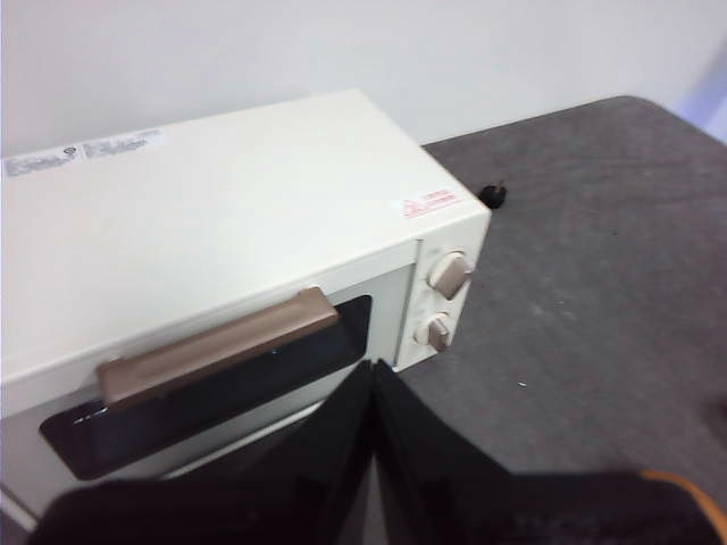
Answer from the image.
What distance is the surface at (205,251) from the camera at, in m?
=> ~0.327 metres
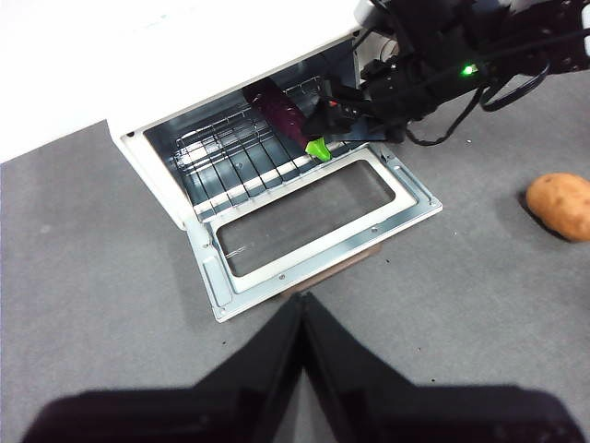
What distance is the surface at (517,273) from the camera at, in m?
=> ~0.473 metres
